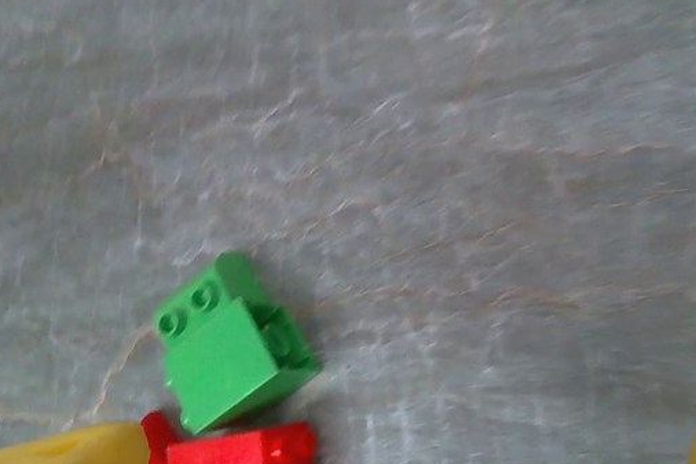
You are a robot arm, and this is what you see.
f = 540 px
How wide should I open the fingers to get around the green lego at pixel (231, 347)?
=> The green lego at pixel (231, 347) is approximately 4.9 cm in width.
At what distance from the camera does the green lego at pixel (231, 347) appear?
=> The scene depth at the green lego at pixel (231, 347) is 18.5 cm.
